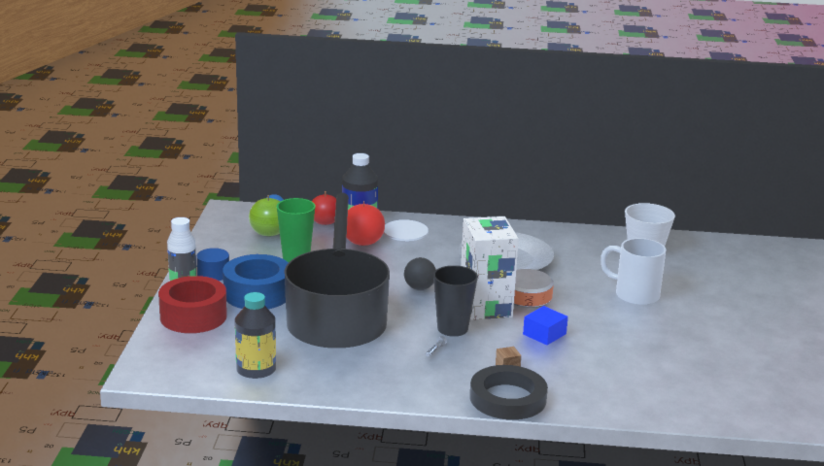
Q: depth from camera for the block at <545, 325>
A rough figure will do.
A: Estimated at 2.1 metres.
Q: Given point <374, 289> and point <601, 217>, return the one closer to the camera.
A: Point <374, 289> is closest.
Q: What depth does the camera see the cylinder at <212, 262> at? A rough figure will do.
A: It's roughly 2.2 metres from the lens.
Q: What's the distance to the mug at <637, 270> from the camera position? A rough figure will do.
A: Approximately 2.2 metres.
Q: distance camera point <500, 315>
A rough figure will do.
A: 2.2 metres, roughly.
Q: How far from the camera would you say the ball at <419, 273> is? A rough figure will do.
A: 2.2 metres or so.
Q: Along the viewing direction, how far away is point <481, 78>? A rough figure will do.
A: I'd say 2.7 metres.
